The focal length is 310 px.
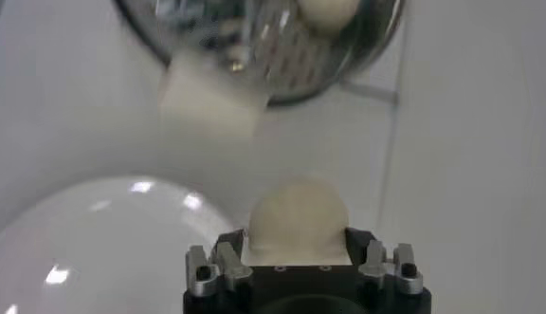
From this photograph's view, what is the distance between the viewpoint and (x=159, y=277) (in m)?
0.41

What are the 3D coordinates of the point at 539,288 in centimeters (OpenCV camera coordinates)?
(47.4, 23.4, 53.0)

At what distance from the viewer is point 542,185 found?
54.7cm

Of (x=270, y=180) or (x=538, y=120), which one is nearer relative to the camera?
(x=270, y=180)

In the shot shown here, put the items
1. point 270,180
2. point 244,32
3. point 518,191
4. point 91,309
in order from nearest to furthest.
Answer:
1. point 244,32
2. point 91,309
3. point 270,180
4. point 518,191

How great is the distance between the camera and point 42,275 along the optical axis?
362 mm

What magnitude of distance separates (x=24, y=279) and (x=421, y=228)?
55.2 cm

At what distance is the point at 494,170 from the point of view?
53.2 centimetres

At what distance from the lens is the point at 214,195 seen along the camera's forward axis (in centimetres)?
44.8

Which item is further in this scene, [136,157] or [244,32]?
[136,157]

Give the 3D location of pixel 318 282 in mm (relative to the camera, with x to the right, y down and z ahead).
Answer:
(22, 62, 152)

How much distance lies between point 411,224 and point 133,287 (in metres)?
0.43

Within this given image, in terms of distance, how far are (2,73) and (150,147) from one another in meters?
0.18

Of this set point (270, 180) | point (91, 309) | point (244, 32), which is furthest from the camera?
point (270, 180)

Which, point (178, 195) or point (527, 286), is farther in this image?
point (527, 286)

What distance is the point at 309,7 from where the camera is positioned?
33.3 cm

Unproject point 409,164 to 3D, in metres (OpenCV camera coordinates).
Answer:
(0.236, 0.013, 0.529)

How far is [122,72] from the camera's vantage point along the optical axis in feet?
1.37

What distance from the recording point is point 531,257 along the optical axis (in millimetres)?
530

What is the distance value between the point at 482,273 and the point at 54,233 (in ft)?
2.07

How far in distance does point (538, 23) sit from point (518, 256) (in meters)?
0.43

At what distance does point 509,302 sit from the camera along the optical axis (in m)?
0.51

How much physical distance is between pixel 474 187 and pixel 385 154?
15.8cm
